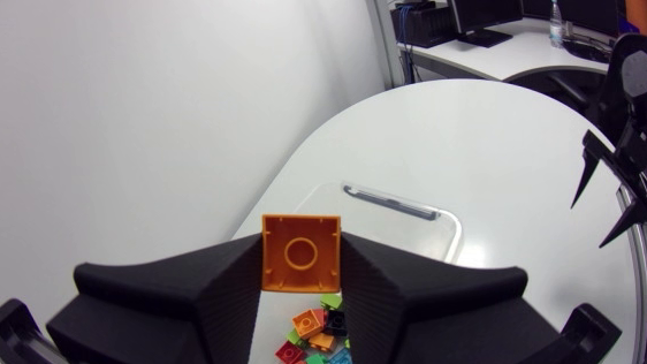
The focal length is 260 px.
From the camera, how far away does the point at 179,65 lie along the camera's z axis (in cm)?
39.4

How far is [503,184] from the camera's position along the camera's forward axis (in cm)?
44.1

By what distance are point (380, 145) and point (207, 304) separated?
2.083ft

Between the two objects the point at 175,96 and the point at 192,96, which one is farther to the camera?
the point at 192,96

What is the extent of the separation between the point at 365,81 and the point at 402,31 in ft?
1.095

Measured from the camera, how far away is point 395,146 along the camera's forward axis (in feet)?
2.051

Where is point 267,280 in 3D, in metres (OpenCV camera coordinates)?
(-0.022, 0.041, 0.100)

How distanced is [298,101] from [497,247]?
0.633 meters

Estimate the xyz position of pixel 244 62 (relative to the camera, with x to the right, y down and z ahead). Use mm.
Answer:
(-180, -277, 541)

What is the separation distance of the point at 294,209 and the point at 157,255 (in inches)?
11.90

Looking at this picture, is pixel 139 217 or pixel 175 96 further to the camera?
pixel 175 96

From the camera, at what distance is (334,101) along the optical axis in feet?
3.069

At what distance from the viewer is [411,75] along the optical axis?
1.335 meters

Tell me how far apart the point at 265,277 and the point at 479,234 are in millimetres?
416

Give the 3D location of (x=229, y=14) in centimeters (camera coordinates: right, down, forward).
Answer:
(-20.5, -37.8, 47.3)

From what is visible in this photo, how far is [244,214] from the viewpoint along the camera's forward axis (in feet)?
1.962

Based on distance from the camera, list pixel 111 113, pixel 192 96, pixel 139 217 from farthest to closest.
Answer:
pixel 192 96 → pixel 139 217 → pixel 111 113

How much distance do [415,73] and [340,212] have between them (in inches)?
51.16

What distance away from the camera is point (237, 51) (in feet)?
1.693

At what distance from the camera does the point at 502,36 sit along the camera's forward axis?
104.1 cm

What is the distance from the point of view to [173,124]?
0.407 m

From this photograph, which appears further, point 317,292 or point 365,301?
point 317,292

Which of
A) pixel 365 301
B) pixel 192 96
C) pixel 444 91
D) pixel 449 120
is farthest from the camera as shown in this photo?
pixel 444 91
